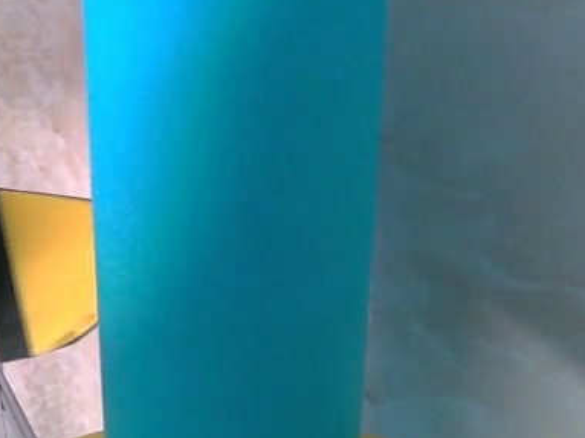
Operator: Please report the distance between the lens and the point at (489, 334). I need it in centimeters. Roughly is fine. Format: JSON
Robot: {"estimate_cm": 12}
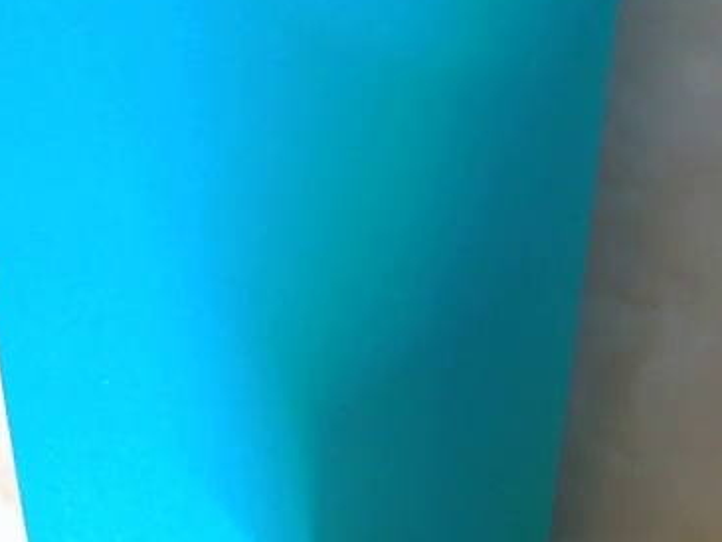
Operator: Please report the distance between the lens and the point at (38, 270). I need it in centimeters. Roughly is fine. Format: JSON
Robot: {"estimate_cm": 11}
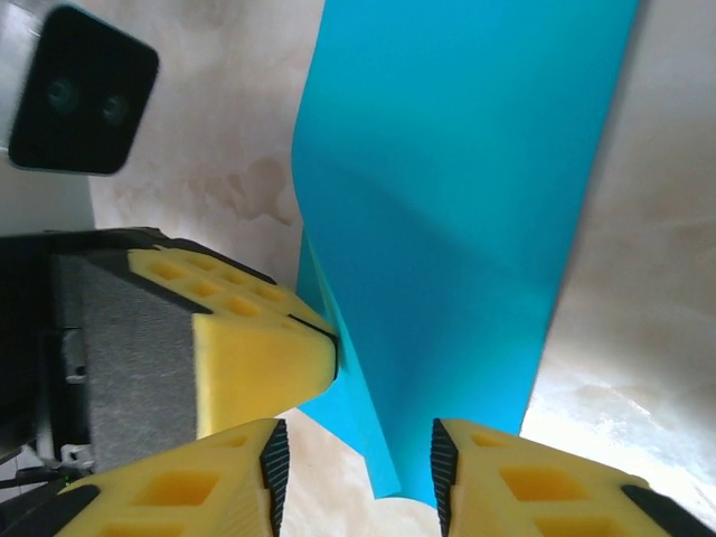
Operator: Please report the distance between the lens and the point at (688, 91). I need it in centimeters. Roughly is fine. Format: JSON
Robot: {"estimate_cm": 9}
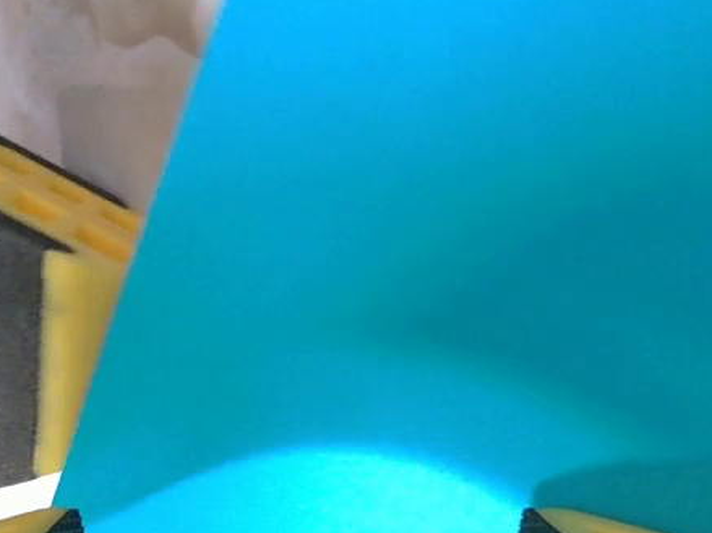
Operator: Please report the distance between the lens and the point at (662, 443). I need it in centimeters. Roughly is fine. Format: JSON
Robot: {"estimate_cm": 8}
